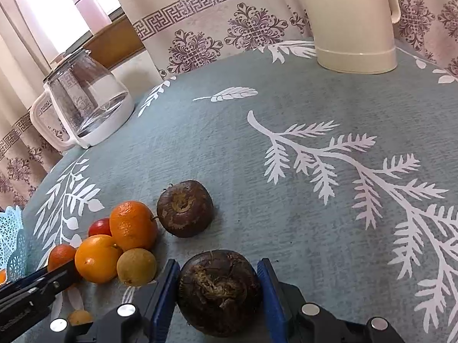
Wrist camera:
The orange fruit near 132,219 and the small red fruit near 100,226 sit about 50 mm from each other.
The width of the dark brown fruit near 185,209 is 39 mm.
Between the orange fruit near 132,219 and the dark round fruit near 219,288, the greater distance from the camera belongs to the orange fruit.
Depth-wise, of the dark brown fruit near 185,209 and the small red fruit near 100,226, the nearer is the dark brown fruit.
